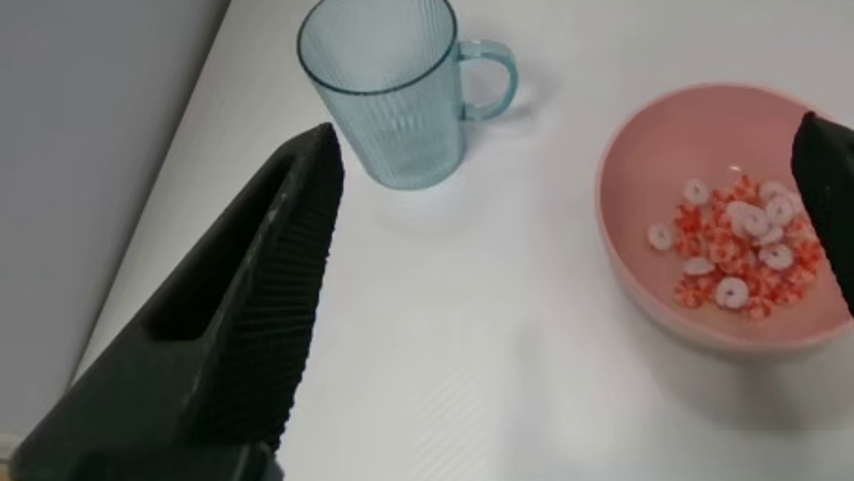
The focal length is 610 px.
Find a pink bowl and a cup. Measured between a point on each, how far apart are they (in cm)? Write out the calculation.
Pink bowl: pixel (708, 128), depth: about 36.0 cm
Cup: pixel (383, 53), depth: about 38.0 cm
Offset in the image plane: about 20.3 cm
Depth offset = 38.0 - 36.0 = 2.0 cm
Distance = sqrt(offset in the image plane^2 + depth offset^2) = sqrt(20.3^2 + 2.0^2) = 20.4 cm
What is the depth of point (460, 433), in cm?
31.5
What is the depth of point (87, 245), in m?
0.348
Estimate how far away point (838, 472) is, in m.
0.299
